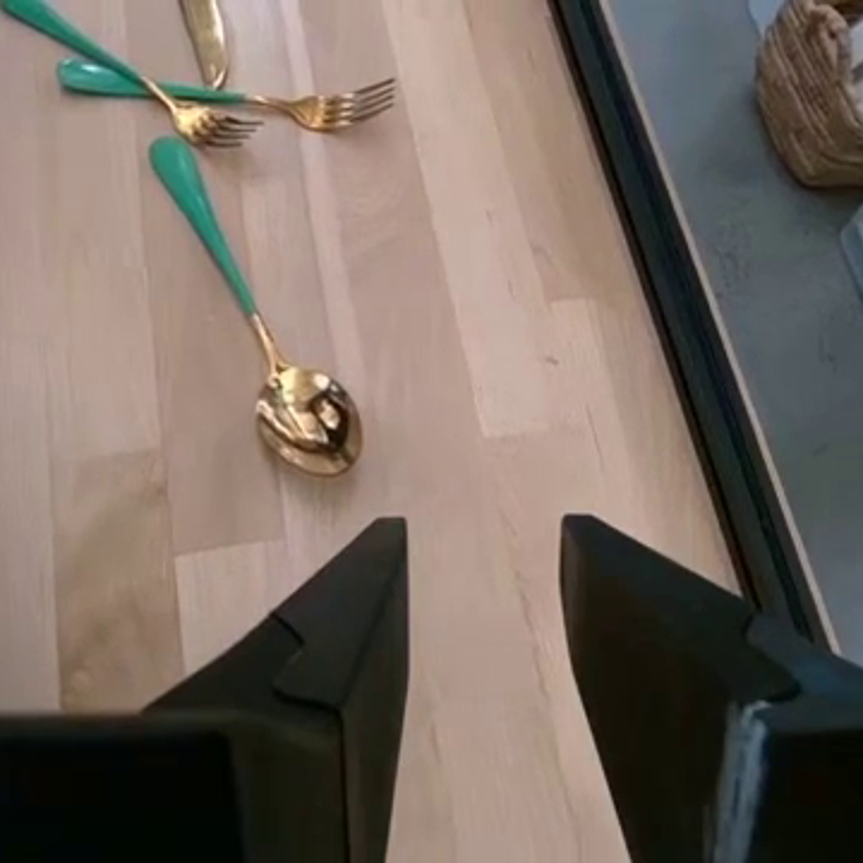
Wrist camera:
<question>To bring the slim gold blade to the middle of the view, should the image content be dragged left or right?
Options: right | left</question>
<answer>right</answer>
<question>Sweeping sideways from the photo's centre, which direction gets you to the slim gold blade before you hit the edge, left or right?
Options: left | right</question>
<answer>left</answer>
